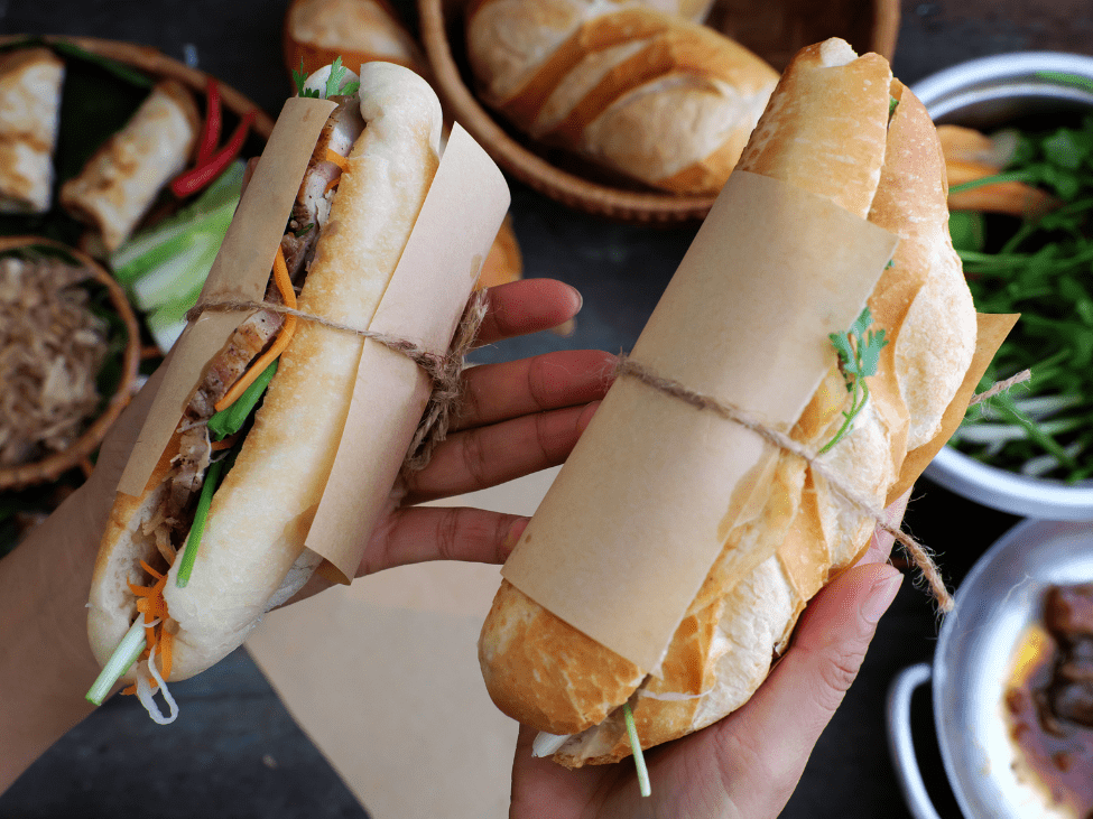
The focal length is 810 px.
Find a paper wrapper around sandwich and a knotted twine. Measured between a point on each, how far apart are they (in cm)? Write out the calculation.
Paper wrapper around sandwich: at (684, 450), depth: about 20.5 cm
Knotted twine: at (811, 458), depth: about 20.7 cm
Offset in the image plane: about 3.3 cm
Depth offset = 20.7 - 20.5 = 0.2 cm
Distance = sqrt(offset in the image plane^2 + depth offset^2) = sqrt(3.3^2 + 0.2^2) = 3.3 cm
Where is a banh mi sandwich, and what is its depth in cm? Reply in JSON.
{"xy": [798, 515], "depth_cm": 22.0}
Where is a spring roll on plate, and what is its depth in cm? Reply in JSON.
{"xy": [135, 165], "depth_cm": 37.7}
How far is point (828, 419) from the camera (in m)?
0.210
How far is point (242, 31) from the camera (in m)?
0.419
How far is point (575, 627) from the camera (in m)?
0.206
